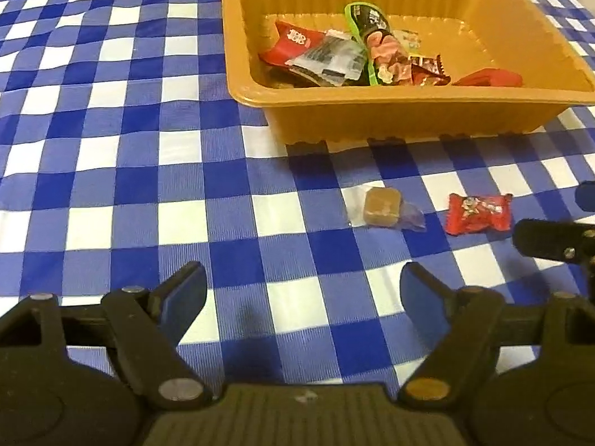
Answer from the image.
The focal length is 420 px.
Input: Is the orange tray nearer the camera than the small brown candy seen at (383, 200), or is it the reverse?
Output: the small brown candy
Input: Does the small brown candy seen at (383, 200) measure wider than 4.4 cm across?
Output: no
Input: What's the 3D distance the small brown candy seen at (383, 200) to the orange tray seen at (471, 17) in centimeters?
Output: 25.8 cm
